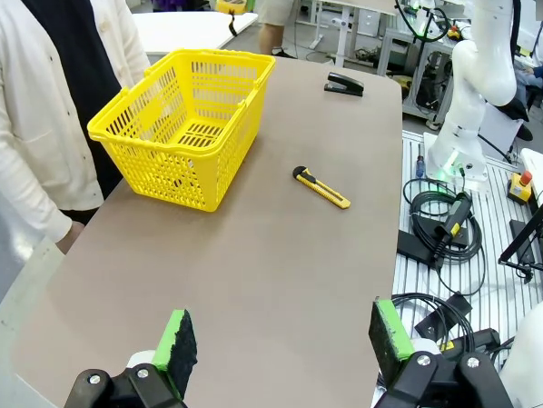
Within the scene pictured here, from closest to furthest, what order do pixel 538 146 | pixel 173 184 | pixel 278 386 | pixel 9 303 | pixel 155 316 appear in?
pixel 278 386, pixel 155 316, pixel 173 184, pixel 9 303, pixel 538 146

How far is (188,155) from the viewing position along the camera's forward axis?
46.4 cm

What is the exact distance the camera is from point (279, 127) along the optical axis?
0.81 m

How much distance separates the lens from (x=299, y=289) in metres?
0.53

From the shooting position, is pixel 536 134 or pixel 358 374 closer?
pixel 358 374

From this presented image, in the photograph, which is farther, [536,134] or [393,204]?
[536,134]

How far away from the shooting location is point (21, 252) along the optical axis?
5.136ft

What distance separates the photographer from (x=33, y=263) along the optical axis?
1479 millimetres

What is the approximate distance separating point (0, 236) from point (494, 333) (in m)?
2.52

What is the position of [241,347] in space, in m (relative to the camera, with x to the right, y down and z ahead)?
(-0.046, 0.215, 0.460)

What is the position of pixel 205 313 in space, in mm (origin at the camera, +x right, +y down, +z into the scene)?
(-104, 174, 493)

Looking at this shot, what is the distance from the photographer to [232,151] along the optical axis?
584mm

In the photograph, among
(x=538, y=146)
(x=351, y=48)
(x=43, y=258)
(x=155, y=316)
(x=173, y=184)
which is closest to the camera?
(x=155, y=316)

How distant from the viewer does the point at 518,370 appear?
0.26 meters

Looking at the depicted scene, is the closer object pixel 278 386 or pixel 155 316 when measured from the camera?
pixel 278 386

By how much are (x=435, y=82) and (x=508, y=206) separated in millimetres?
2009

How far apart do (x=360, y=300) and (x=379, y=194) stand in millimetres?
252

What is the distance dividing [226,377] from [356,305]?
23.6 cm

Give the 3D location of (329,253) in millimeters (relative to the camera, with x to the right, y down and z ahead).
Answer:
(103, 87, 576)

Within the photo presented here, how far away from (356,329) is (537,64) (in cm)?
251.8

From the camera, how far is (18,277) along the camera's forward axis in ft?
4.63

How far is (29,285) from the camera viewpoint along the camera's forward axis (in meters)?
1.39

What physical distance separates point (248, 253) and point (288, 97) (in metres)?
0.53
